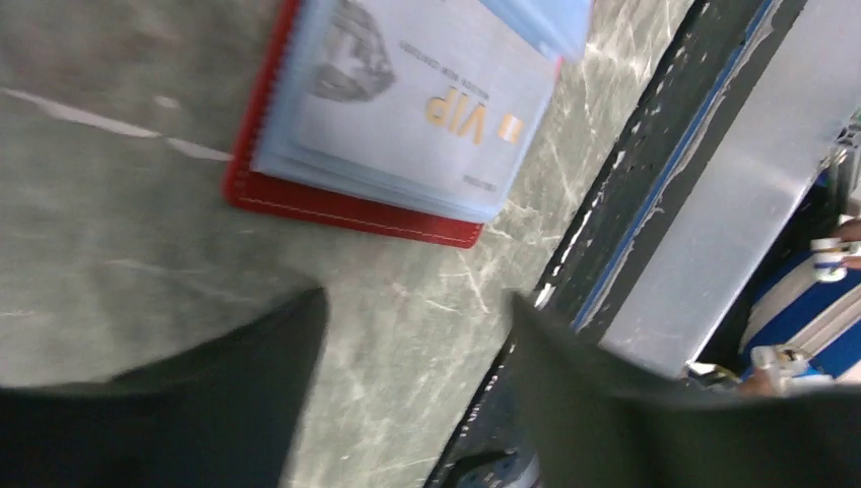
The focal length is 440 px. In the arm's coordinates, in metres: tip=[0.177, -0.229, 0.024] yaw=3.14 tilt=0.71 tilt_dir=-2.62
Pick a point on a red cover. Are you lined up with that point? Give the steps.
Red cover: at (258, 192)
Spot straight below the gripper: (380, 269)
Gap right in the picture ≈ -0.039 m
Gap up in the picture ≈ 0.044 m
Picture right, in the arm's axes = (cos(yaw), sin(yaw)) = (cos(3.14), sin(3.14)) = (-1.000, 0.002)
Picture up, in the arm's axes = (-sin(yaw), cos(yaw)) = (-0.002, -1.000)
Move = gap right × picture right + gap up × picture up = -0.039 × (-1.000, 0.002) + 0.044 × (-0.002, -1.000) = (0.039, -0.044) m
New position = tip + move = (0.177, -0.229) + (0.039, -0.044) = (0.216, -0.273) m
Distance to move = √(0.039² + (-0.044)²) = 0.059 m
Lined up (within 0.02 m)? 0.059 ≥ 0.02, so no
